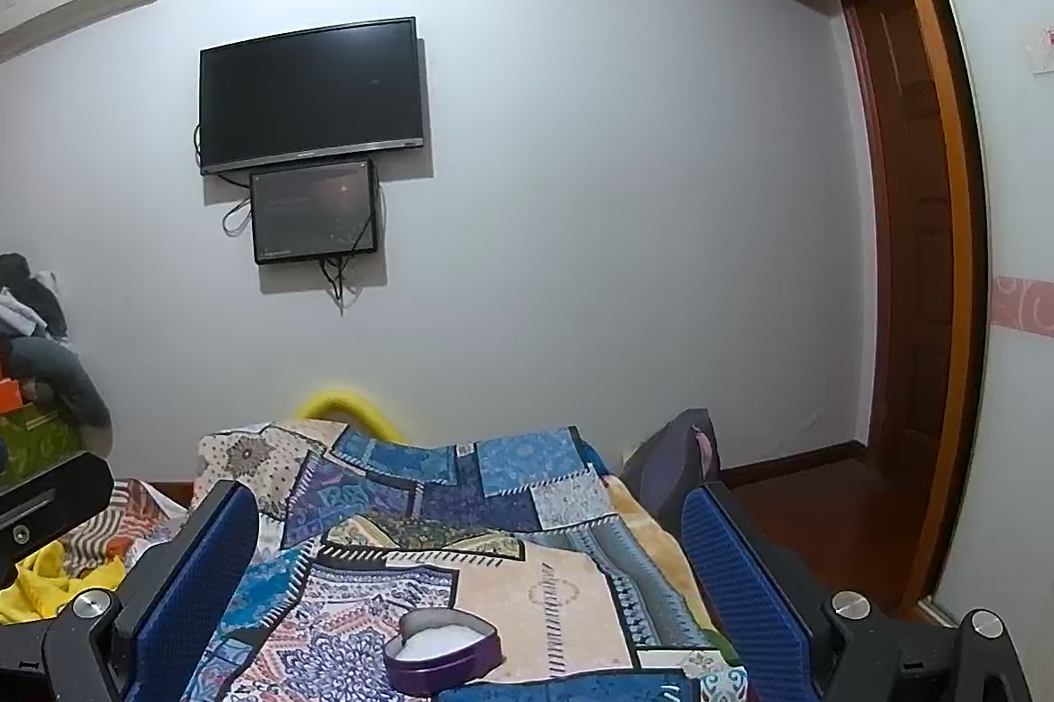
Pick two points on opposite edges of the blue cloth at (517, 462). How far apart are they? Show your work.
Actual span ≈ 19.1 cm
Endpoints: (480, 469), (578, 451)
Apparent span = √((578 - 480)² + (469 - 451)²) = 100 px
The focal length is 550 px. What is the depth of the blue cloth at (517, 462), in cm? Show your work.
Depth = focal length · actual span / apparent span = 550 · 19.1 / 100 = 105.0 cm
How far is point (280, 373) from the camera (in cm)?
175.3
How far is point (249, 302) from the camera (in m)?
1.714
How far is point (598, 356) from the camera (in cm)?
179.6
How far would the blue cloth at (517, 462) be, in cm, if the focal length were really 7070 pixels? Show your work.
Depth = focal length · actual span / apparent span = 7070 · 19.1 / 100 = 1350.4 cm
